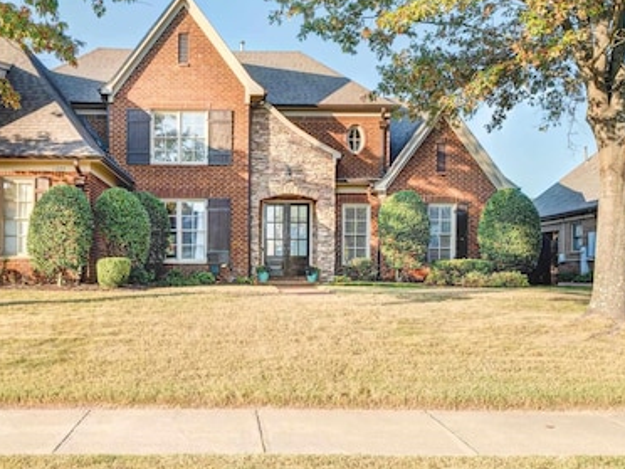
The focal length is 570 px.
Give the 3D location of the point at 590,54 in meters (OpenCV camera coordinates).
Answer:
(4.71, -3.06, 10.35)

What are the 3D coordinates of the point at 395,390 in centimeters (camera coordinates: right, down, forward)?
(92, 177, 654)

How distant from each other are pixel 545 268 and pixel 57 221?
1575 cm

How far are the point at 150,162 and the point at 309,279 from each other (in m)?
6.27

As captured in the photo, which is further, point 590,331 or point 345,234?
point 345,234

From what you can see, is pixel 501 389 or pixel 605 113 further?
pixel 605 113

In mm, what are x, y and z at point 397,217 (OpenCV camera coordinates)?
(2677, -529, 18797)

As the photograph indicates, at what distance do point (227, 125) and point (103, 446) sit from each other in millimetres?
14481

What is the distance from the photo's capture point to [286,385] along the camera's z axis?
21.4 feet

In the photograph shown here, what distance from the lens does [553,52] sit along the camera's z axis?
27.2ft

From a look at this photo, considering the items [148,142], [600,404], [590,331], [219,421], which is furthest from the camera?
[148,142]

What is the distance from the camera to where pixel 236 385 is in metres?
6.44

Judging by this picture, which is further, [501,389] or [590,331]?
[590,331]

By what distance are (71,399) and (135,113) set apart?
13380mm

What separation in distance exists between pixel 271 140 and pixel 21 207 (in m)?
7.91

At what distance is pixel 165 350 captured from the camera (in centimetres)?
769

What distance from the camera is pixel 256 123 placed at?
61.0 feet

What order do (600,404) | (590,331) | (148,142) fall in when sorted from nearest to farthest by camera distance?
(600,404) < (590,331) < (148,142)

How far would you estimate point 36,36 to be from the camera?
9.31 metres

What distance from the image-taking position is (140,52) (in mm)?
17601

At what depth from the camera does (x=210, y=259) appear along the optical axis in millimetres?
17771

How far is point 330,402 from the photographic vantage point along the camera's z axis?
20.3ft

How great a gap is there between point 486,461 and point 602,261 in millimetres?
7564
